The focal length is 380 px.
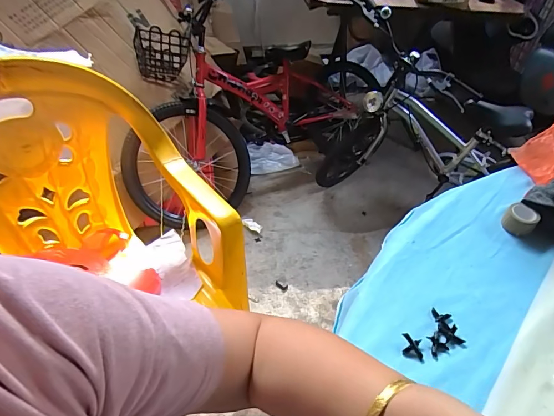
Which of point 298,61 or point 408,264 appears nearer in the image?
point 408,264

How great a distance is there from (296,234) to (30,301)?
144.7cm

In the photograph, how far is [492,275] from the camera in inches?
16.19

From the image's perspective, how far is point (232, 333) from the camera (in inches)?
12.92

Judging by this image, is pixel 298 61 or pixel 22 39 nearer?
pixel 22 39

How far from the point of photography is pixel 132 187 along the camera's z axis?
5.084 feet

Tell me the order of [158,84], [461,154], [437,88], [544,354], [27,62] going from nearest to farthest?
[544,354] < [27,62] < [437,88] < [461,154] < [158,84]

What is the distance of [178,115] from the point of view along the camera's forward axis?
1.58 metres

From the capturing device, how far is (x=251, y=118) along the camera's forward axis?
7.259 ft

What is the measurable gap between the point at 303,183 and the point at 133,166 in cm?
78.0

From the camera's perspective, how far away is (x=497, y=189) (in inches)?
20.48

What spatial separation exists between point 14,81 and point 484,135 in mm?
1432

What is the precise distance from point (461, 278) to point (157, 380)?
329 mm

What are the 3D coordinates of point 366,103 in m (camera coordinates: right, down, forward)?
(0.331, -0.384, 1.367)

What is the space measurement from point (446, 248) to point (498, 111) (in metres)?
1.12

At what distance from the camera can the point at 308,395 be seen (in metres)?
0.28

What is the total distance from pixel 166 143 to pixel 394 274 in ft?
2.25

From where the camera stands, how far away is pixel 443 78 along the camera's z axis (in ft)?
3.85

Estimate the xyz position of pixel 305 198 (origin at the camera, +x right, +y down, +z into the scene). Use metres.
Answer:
(0.142, -0.048, 1.795)

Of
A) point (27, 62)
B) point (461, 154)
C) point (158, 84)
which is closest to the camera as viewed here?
point (27, 62)

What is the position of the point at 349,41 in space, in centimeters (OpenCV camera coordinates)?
(51.8, -117.1, 263.0)

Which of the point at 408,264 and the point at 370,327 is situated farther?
the point at 408,264

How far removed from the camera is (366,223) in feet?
5.61
